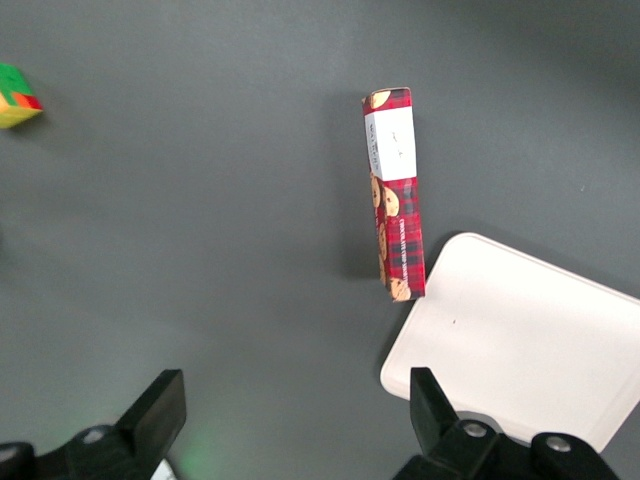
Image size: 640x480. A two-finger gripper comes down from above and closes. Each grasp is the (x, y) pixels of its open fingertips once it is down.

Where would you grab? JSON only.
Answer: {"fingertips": [[373, 201], [422, 194]]}

